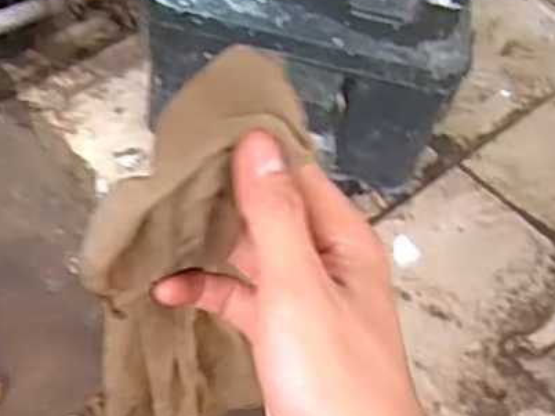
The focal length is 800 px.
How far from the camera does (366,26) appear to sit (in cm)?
89.6

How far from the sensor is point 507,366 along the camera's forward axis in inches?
36.37

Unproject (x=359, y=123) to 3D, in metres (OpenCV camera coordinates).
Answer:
(0.096, -0.100, 0.955)

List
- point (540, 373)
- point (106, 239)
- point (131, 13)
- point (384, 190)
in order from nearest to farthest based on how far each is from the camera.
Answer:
point (106, 239) → point (540, 373) → point (384, 190) → point (131, 13)

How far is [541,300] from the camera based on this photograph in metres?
0.984

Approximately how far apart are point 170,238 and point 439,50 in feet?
2.171

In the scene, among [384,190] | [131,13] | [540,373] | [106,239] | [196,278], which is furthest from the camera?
[131,13]

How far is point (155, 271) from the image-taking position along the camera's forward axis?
0.959 ft

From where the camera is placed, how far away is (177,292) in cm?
30.6

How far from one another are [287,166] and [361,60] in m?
0.621

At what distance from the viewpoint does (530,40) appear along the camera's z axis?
1.253m

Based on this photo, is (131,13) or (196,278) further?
(131,13)

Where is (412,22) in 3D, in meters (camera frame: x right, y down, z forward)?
(0.148, -0.205, 0.899)

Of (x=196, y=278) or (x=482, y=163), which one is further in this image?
(x=482, y=163)

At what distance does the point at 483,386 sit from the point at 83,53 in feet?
2.267

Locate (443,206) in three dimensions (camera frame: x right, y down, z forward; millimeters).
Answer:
(211, -2, 1045)

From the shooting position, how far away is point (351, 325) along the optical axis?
253 mm

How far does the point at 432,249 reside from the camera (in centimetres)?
100.3

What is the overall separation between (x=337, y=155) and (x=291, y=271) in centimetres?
76.0

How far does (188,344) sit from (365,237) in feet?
0.419

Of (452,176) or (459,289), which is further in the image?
(452,176)

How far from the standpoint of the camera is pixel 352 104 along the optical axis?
93.3cm

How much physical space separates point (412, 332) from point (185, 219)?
0.694m
